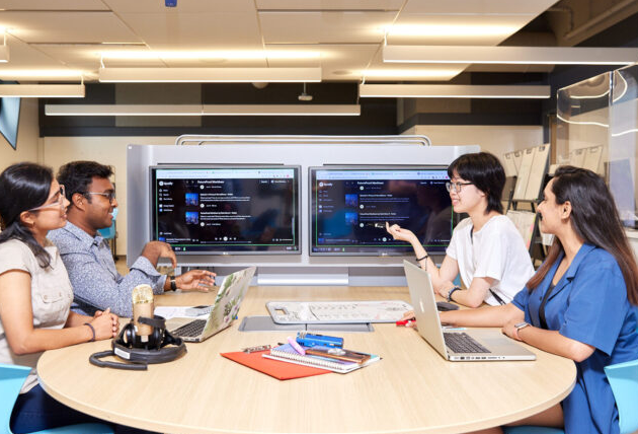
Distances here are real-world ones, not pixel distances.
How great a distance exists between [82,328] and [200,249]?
92 cm

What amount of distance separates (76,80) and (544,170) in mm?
7239

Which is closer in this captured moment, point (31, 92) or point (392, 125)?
point (31, 92)

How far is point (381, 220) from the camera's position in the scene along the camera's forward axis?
2.61m

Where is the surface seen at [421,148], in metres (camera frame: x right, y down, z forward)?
(0.47, -0.31, 2.74)

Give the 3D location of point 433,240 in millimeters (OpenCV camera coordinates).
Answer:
(502, 104, 2645)

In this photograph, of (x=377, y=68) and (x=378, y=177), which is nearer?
(x=378, y=177)

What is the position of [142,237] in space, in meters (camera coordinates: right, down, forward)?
(-0.80, 0.09, 2.71)

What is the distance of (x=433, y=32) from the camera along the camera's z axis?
651cm

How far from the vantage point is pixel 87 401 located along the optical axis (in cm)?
123

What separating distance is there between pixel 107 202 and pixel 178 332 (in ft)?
2.53

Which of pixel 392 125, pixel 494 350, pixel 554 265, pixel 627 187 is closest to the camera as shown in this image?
pixel 494 350

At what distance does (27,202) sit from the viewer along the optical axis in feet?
6.07

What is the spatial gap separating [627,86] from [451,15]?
180cm

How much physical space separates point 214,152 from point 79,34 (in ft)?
15.0

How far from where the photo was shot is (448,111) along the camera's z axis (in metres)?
9.78

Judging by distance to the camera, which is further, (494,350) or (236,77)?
(236,77)

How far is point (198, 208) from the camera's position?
2.60m

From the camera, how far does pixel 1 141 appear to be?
9.89 metres

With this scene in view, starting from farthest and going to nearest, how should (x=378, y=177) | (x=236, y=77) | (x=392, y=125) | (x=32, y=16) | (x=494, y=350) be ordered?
(x=392, y=125)
(x=236, y=77)
(x=32, y=16)
(x=378, y=177)
(x=494, y=350)

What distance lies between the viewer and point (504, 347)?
5.49ft

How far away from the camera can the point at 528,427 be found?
184cm

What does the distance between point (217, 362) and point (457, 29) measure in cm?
564
